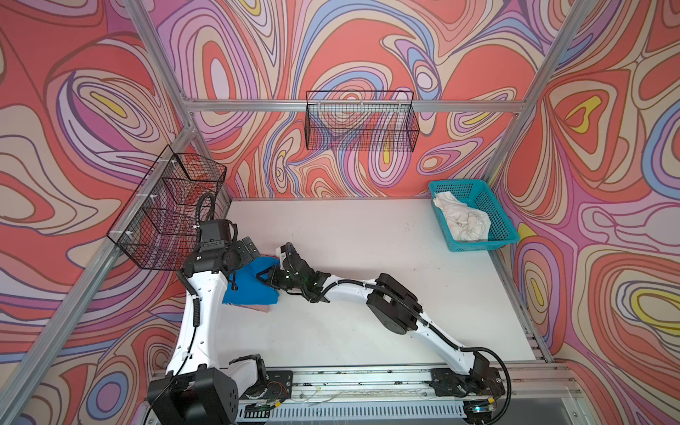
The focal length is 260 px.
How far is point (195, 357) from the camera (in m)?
0.398
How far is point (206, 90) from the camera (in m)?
0.899
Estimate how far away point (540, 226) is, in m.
0.870
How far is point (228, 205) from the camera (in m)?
1.238
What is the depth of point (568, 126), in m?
0.767
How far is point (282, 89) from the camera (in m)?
0.911
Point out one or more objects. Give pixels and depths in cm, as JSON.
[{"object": "white crumpled t shirt", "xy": [466, 222], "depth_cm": 109.3}, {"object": "aluminium left diagonal frame bar", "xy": [96, 272], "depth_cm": 56.2}, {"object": "aluminium right frame post", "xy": [557, 54], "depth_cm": 79.4}, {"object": "aluminium horizontal frame bar", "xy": [190, 106], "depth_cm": 90.4}, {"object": "teal plastic basket", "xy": [477, 194], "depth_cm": 119.5}, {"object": "aluminium corner frame post", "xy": [166, 62], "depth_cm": 80.6}]
